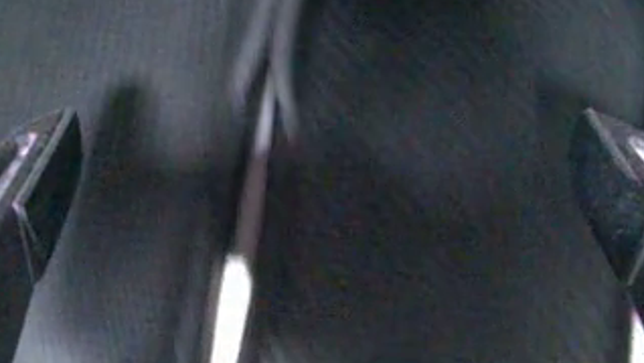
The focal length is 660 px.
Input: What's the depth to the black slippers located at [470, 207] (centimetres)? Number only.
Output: 12.8
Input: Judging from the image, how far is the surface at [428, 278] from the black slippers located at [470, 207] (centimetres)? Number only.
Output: 1.6
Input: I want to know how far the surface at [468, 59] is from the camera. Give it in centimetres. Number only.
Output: 13.5
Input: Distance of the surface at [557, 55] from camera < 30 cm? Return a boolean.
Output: true
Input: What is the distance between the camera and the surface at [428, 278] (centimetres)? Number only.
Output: 12.6
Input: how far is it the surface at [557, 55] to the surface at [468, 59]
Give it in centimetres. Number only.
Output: 1.8
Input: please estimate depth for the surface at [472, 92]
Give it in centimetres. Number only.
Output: 13.4
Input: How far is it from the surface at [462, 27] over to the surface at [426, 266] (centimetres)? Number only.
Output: 4.9
